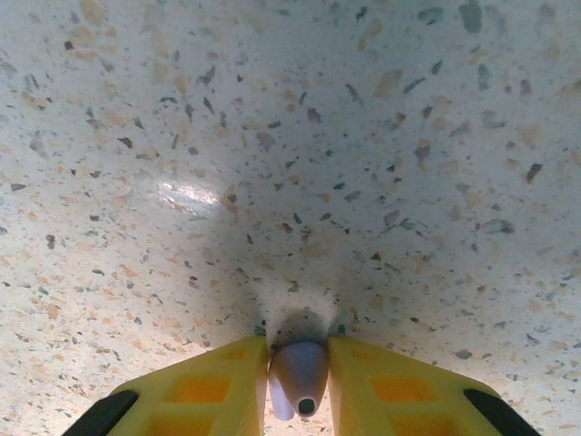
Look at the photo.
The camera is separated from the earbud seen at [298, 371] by 3.3 inches.
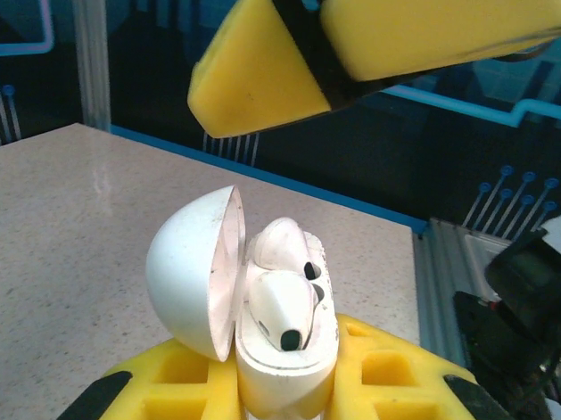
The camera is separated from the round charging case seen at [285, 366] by 2.3 inches.
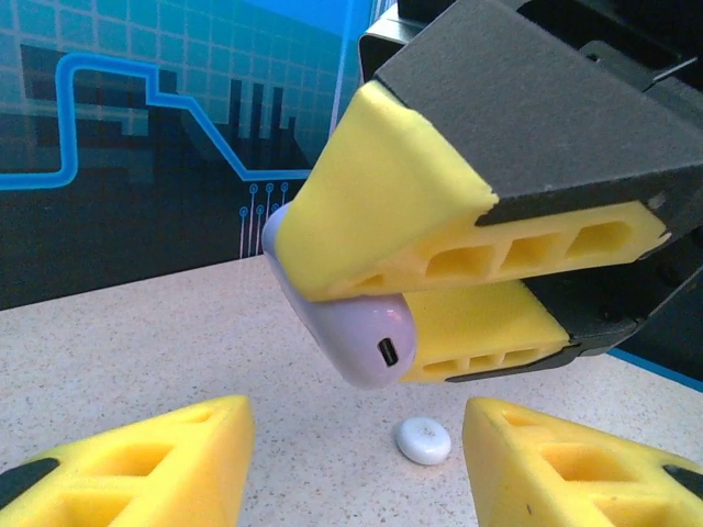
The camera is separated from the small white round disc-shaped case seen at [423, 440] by 15.0 inches.
